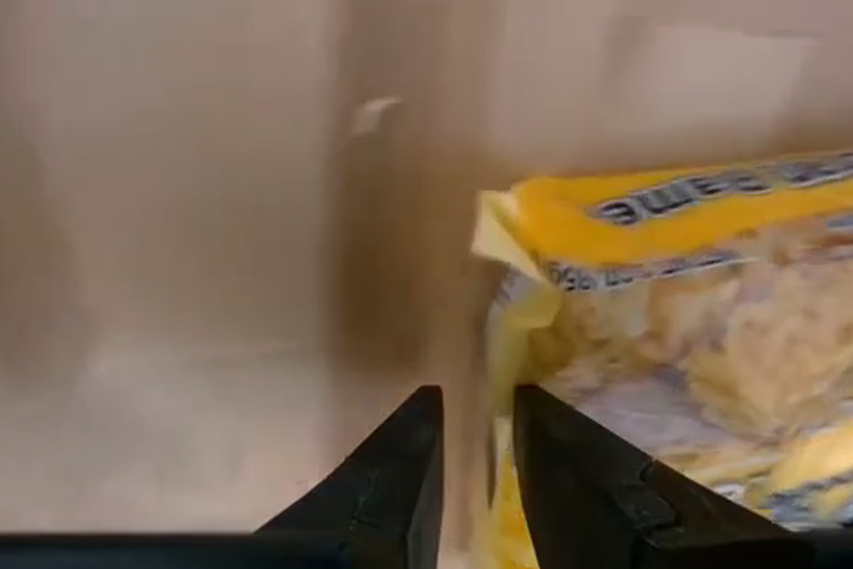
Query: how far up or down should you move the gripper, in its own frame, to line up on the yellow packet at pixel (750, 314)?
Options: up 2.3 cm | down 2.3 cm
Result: up 2.3 cm
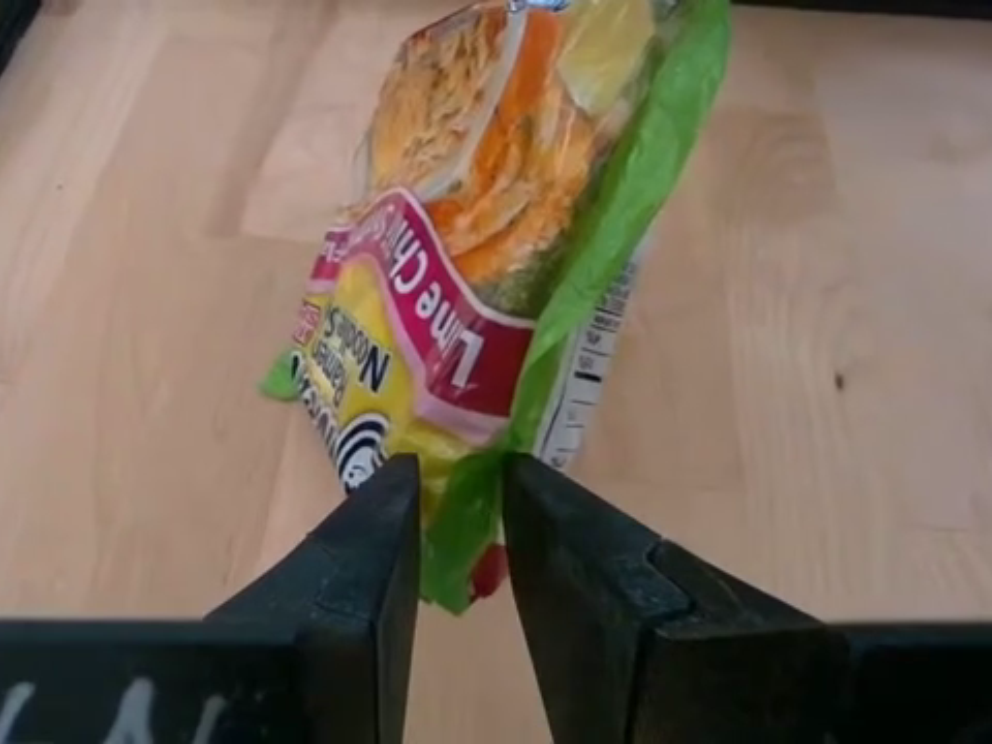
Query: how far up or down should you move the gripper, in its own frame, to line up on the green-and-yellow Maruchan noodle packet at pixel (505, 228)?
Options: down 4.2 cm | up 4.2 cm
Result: up 4.2 cm
